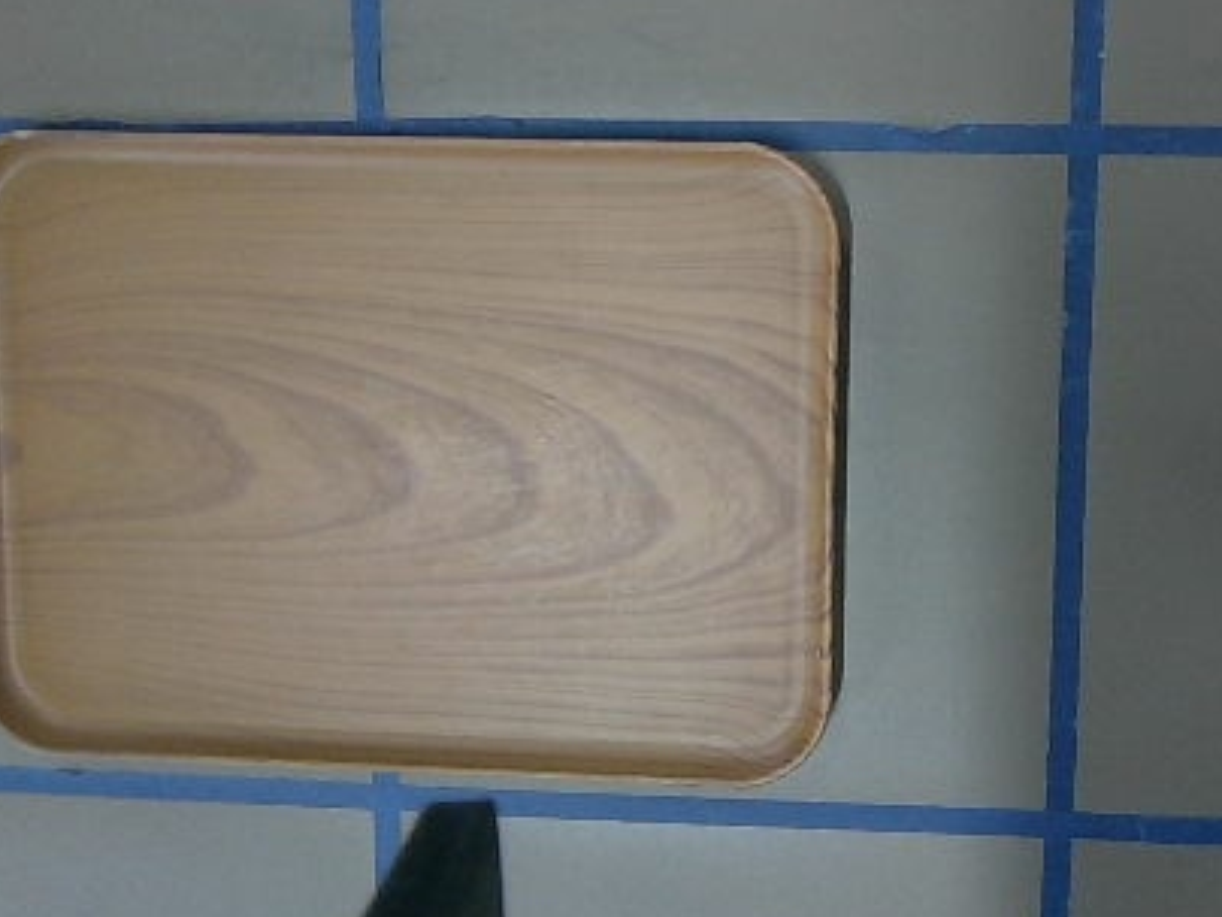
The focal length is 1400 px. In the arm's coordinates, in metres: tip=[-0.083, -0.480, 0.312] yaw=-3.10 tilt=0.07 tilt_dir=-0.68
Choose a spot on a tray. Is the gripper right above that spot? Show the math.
Tray: pixel (415, 452)
Spot straight below the gripper: (905, 433)
Offset right in the image ~ -0.172 m
Offset up in the image ~ -0.005 m
Image right, in the arm's axes = (cos(yaw), sin(yaw)) = (cos(-3.10), sin(-3.10)) = (-0.999, -0.042)
Image up, in the arm's axes = (-sin(yaw), cos(yaw)) = (0.042, -0.999)
Move = offset right * image right + offset up * image up = -0.172 * (-0.999, -0.042) + (-0.005) * (0.042, -0.999) = (0.172, 0.012) m
New position = tip + move = (-0.083, -0.480) + (0.172, 0.012) = (0.089, -0.468) m
Distance to move = sqrt(0.172**2 + 0.012**2) = 0.172 m
Lined up (within 0.02 m)? 0.172 >= 0.02, so no
